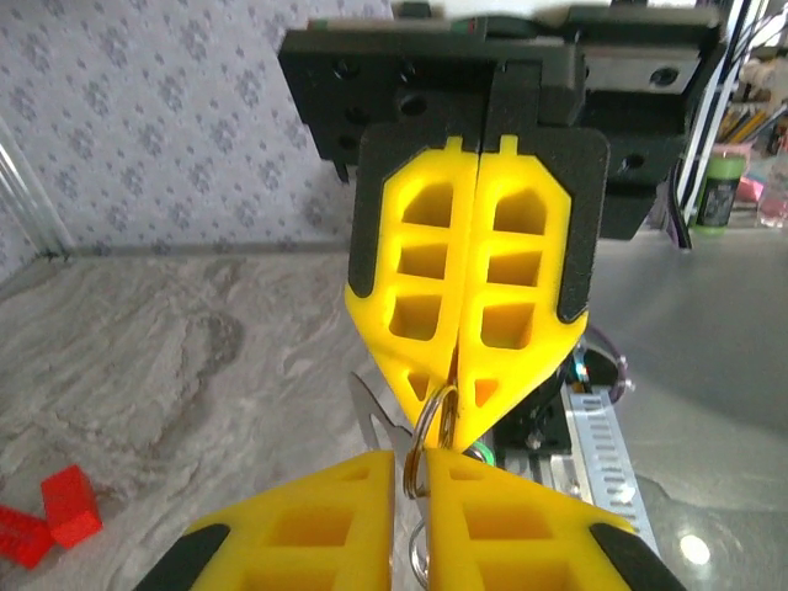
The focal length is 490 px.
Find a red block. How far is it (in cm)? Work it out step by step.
Pixel: (69, 501)
Opposite edges: (58, 473), (80, 539)
Size in the image = sqrt((80 - 58)^2 + (539 - 473)^2) = 70 px
Real size ≈ 6.3 cm
Depth = focal length * real size / size in the image = 490 * 6.3 / 70 = 44.1 cm
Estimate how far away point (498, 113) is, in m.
0.10
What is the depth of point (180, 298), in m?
0.68
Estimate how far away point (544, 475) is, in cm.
42.7
